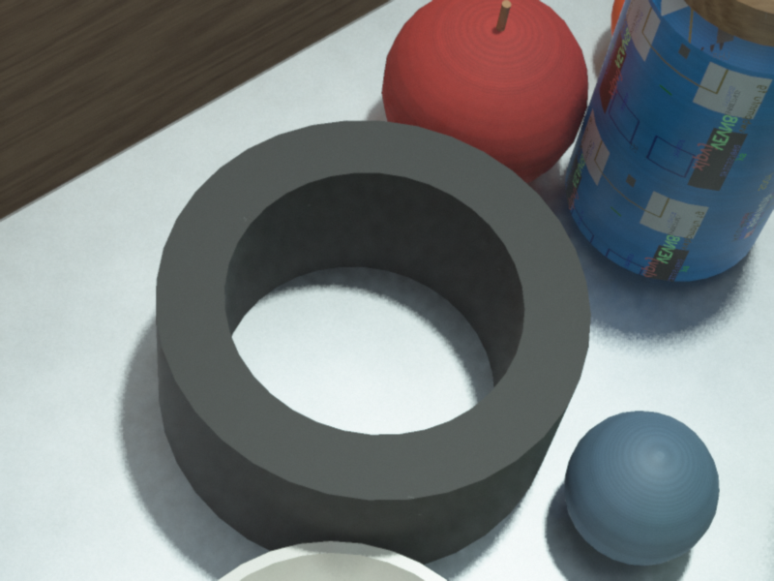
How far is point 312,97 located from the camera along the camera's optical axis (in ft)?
1.638

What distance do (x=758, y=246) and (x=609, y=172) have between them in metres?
0.067

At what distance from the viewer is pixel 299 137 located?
1.418 ft

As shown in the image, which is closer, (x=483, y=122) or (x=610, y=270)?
(x=483, y=122)

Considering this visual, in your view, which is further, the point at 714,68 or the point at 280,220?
the point at 280,220

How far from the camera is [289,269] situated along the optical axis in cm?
46.0

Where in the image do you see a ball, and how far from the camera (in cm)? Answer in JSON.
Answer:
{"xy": [641, 487], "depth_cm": 40.2}

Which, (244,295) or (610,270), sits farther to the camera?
(610,270)

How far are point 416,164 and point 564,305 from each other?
0.056m

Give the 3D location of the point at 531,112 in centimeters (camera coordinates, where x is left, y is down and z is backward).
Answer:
(-4.0, -4.9, -44.7)

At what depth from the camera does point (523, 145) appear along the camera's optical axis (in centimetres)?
45.1

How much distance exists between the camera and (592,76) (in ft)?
1.689

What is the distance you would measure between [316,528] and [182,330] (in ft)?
0.193

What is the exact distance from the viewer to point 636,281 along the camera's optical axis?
1.567 ft

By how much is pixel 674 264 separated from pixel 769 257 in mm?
40

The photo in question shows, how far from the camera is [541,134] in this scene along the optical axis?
0.451m

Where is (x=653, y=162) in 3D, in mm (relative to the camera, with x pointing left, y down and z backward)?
(-70, -34, -430)

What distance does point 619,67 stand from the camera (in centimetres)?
42.4
